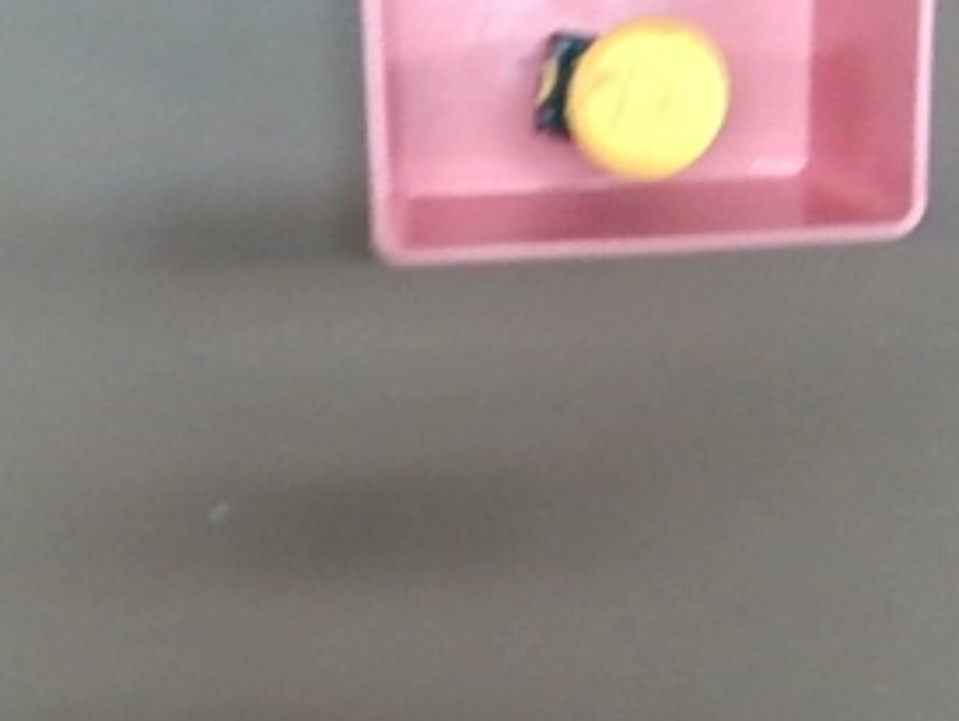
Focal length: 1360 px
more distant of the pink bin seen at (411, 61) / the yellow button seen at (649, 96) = the pink bin
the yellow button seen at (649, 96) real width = 4.1 cm
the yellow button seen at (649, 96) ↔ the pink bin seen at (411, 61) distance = 9.7 cm
